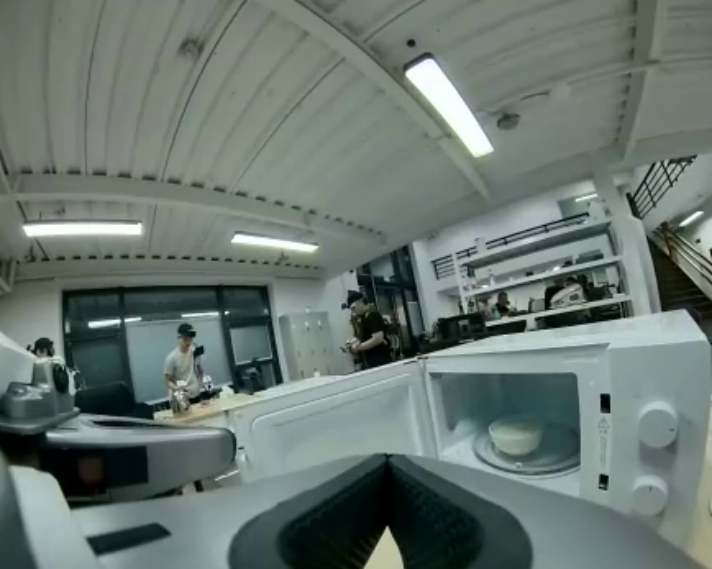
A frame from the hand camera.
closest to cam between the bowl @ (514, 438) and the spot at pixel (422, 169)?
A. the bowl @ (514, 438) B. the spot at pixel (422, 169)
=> A
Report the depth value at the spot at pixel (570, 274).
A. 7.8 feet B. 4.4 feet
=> A
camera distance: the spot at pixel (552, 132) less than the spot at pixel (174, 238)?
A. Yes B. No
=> A
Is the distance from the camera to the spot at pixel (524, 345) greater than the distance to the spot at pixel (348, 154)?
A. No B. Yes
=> A
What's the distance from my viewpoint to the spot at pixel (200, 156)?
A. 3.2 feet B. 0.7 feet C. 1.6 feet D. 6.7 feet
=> D
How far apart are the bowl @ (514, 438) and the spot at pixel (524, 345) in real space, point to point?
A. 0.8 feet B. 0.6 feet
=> B
